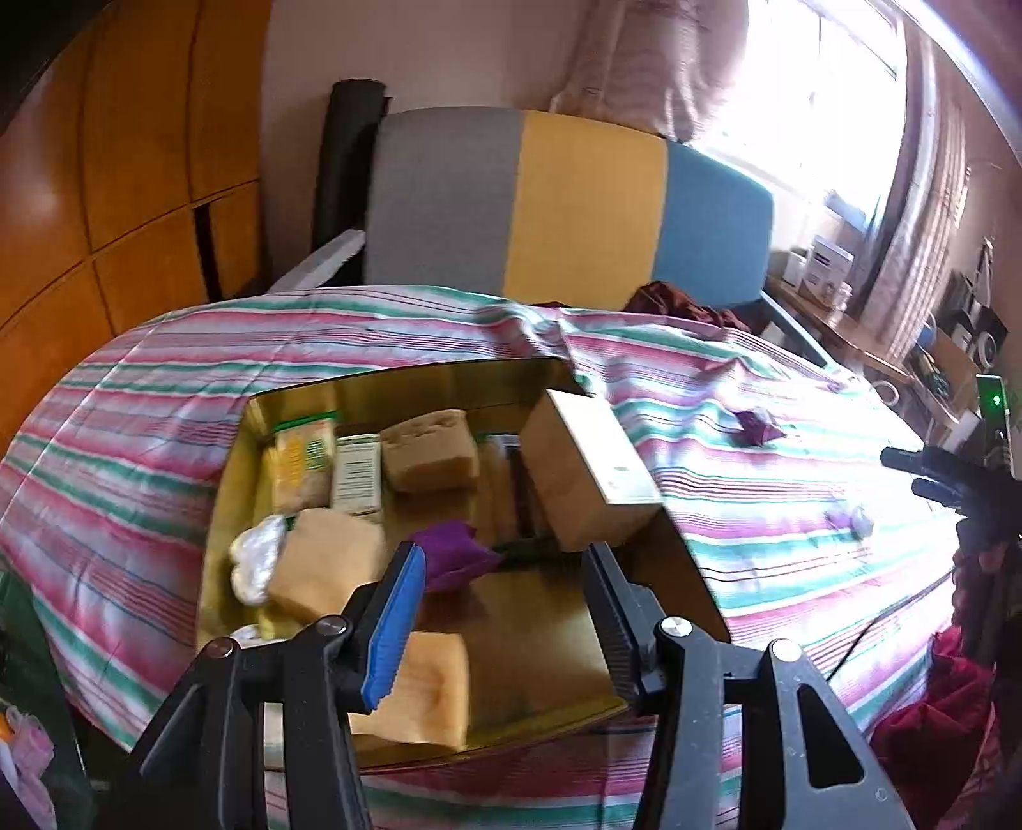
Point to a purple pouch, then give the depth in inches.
(450, 555), 8 inches
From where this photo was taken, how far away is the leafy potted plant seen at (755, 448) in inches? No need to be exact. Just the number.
Not in frame
